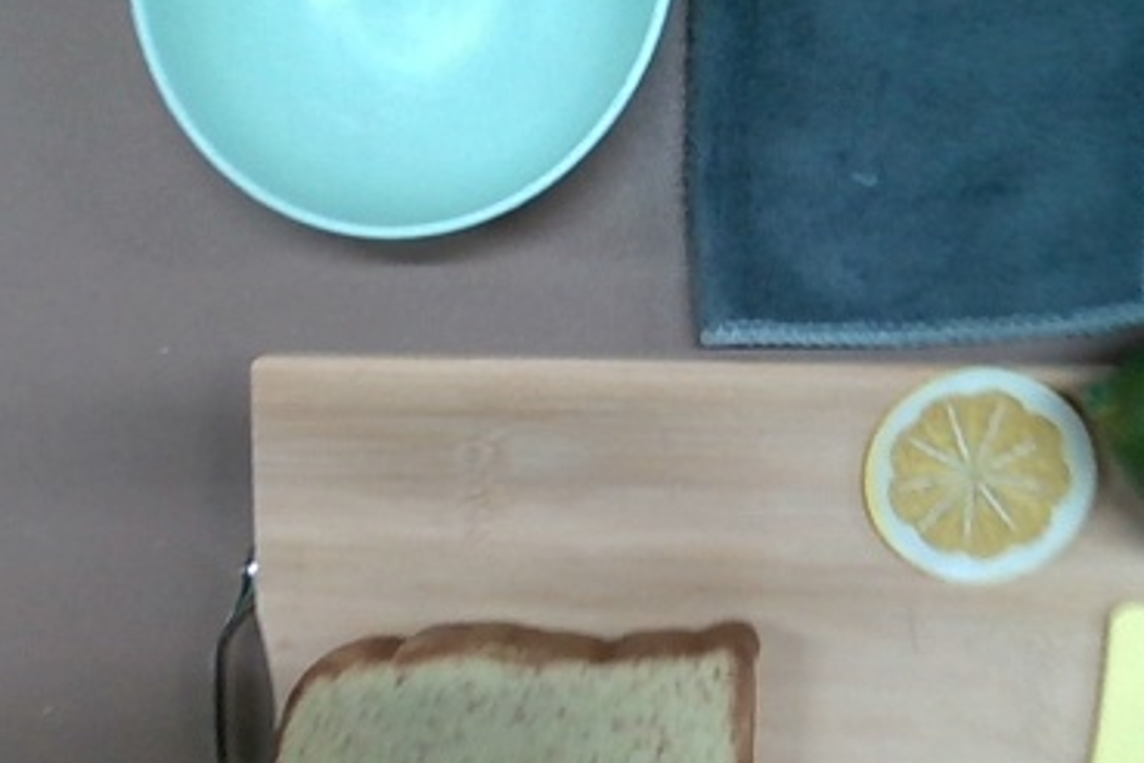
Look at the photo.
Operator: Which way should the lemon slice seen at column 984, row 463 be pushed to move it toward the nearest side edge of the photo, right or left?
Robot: Right.
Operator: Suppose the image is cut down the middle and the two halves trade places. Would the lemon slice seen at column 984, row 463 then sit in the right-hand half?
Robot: No.
